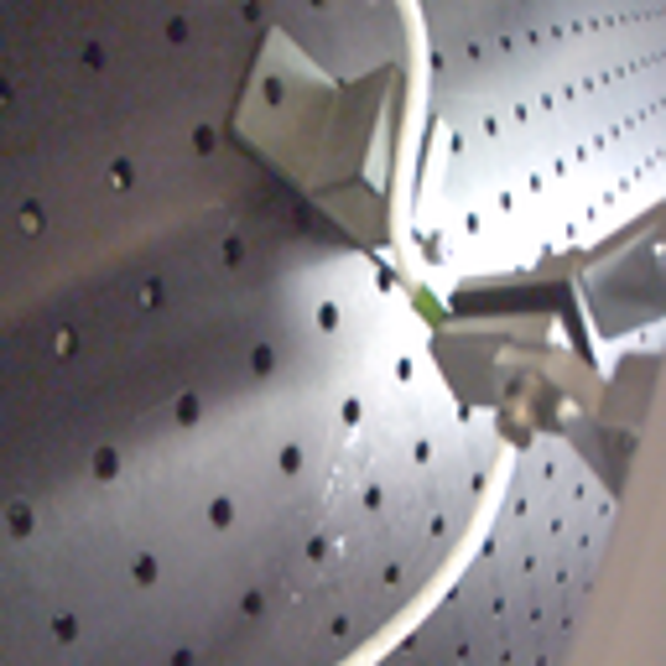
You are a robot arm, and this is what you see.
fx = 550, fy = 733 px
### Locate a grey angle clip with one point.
<330, 122>

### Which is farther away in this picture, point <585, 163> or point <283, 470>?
point <585, 163>

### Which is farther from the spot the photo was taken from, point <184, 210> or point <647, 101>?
point <647, 101>

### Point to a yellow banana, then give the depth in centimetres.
I can't see the yellow banana here.

